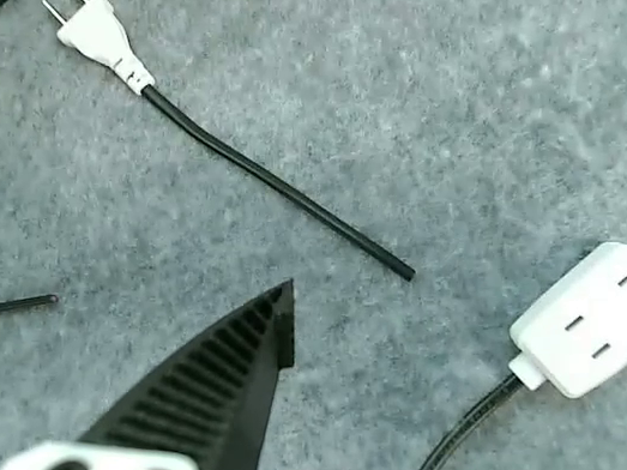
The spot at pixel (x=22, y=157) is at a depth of 22.9 cm.
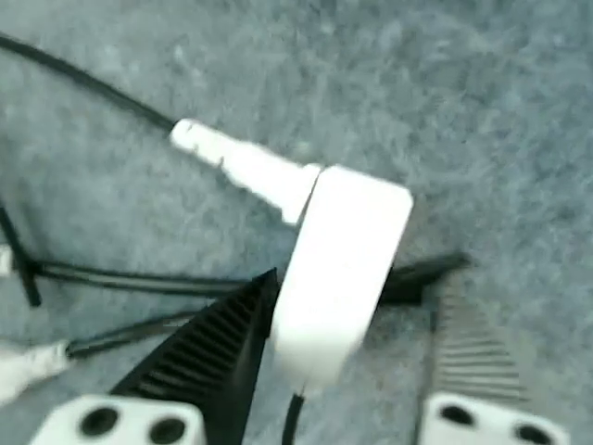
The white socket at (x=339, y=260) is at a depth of 10.0 cm.
